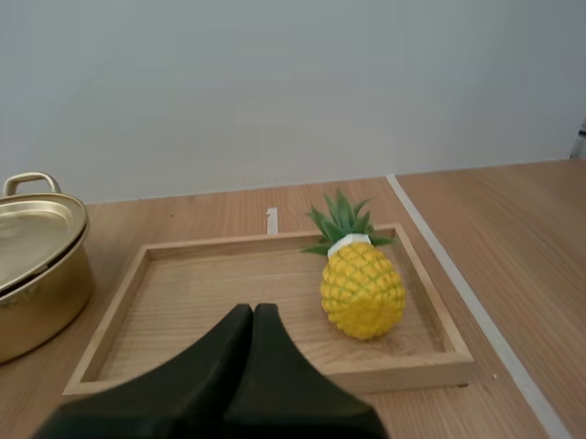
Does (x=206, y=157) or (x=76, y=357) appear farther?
(x=206, y=157)

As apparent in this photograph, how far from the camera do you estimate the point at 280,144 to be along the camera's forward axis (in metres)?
0.463

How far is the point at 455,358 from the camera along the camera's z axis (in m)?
0.222

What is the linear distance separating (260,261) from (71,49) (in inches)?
12.42

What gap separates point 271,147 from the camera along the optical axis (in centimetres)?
46.5

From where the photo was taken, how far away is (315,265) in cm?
33.3

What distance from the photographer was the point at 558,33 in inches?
15.77

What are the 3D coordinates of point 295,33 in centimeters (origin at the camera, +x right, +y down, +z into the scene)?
(0.0, -21.0, 38.9)

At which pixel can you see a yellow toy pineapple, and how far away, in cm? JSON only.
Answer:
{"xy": [362, 289], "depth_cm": 22.9}

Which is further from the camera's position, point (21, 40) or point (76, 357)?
point (21, 40)

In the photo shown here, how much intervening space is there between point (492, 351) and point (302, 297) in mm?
145

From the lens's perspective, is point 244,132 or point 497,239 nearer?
point 497,239

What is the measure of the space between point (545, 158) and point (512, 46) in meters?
0.174

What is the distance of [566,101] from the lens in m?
0.447

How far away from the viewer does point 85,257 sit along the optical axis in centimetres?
32.0

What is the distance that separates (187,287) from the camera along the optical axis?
0.321 metres

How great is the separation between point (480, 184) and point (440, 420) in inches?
13.02

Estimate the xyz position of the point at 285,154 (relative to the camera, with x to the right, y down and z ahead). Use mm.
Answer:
(-13, -91, 470)
